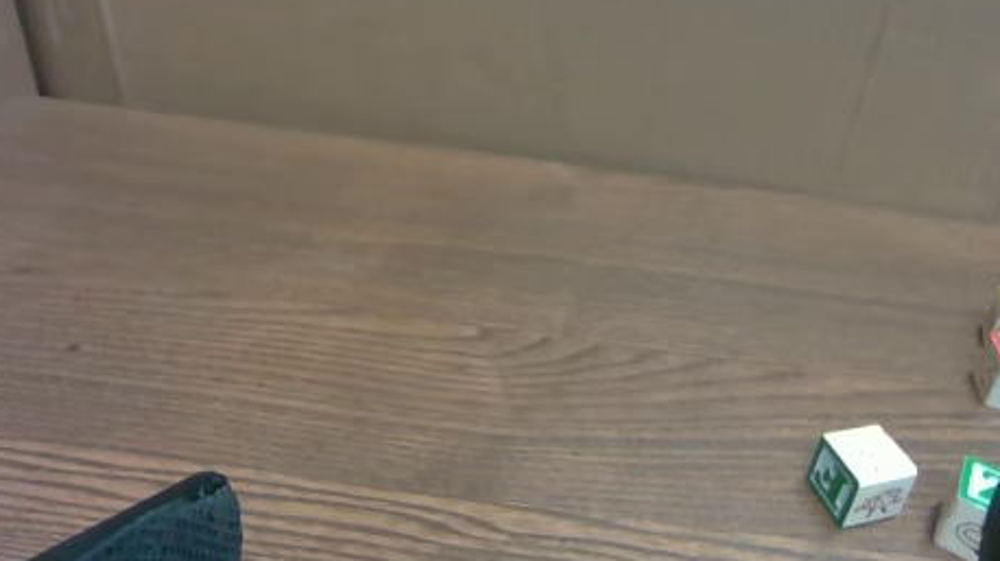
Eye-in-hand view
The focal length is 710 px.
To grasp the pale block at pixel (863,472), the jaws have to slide right.
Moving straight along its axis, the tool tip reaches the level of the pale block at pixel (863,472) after 6 inches.
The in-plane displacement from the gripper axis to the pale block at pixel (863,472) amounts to 4 inches to the right and 5 inches down.
